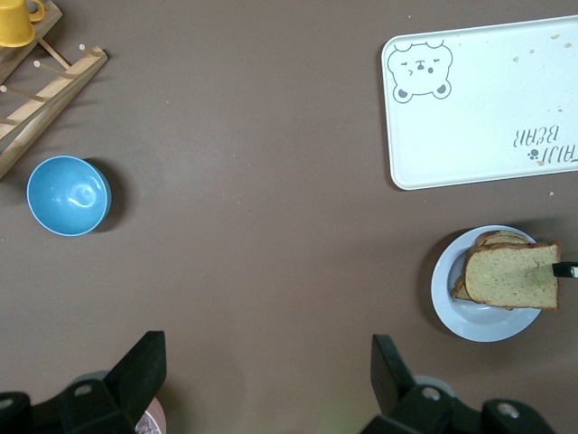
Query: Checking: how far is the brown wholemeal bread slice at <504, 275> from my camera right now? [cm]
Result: 59.0 centimetres.
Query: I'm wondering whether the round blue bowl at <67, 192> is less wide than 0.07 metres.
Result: No
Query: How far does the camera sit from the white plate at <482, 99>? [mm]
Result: Its depth is about 623 millimetres.
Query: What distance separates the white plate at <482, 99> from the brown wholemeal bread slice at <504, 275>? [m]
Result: Around 0.313 metres.
